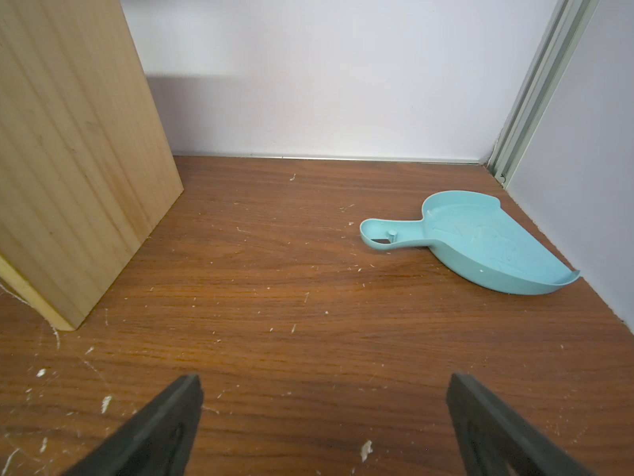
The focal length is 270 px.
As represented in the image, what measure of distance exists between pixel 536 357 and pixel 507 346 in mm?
19

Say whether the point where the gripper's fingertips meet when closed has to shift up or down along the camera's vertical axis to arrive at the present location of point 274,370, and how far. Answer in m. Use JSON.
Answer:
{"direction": "down", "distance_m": 0.038}

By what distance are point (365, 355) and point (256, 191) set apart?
0.870 ft

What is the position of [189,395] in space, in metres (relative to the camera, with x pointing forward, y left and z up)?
(0.086, 0.042, -0.048)

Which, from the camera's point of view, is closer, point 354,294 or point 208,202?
point 354,294

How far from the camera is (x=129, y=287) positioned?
0.246 metres

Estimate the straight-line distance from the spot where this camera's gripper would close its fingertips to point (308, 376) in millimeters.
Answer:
103

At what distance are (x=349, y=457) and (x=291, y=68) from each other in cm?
43.7

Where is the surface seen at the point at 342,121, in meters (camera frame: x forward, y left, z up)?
(0.441, -0.043, 0.179)

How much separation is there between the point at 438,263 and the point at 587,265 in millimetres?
163

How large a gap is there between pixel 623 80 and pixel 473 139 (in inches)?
7.41

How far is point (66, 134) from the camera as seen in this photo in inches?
7.63

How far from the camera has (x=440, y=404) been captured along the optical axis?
17.5 centimetres

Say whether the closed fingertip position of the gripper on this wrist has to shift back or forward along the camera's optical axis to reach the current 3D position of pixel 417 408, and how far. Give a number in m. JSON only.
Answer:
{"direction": "forward", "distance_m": 0.079}

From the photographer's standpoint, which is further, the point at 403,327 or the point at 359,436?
the point at 403,327

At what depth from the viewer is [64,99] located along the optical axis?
19.2 centimetres

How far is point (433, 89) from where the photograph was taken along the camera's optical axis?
1.354 feet

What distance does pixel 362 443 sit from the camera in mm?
159

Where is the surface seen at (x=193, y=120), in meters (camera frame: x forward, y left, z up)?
(0.441, 0.206, 0.182)

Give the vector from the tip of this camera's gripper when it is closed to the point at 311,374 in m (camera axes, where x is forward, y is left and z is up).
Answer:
(0.095, 0.008, -0.039)

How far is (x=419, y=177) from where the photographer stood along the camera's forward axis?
422 millimetres

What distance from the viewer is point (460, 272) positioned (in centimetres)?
25.5

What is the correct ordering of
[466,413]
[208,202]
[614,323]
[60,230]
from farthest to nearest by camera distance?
[208,202] > [614,323] > [60,230] > [466,413]

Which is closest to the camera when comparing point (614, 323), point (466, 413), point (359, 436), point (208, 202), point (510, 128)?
point (466, 413)

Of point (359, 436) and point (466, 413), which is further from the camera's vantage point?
point (359, 436)

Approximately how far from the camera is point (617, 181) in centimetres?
26.1

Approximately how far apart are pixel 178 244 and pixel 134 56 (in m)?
0.177
